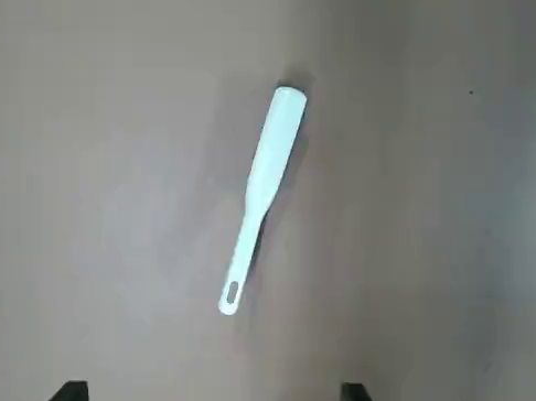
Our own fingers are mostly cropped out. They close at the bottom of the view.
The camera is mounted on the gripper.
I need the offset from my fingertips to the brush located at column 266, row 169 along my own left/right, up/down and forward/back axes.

right by 3.3 cm, then up by 10.3 cm, then forward by 36.7 cm

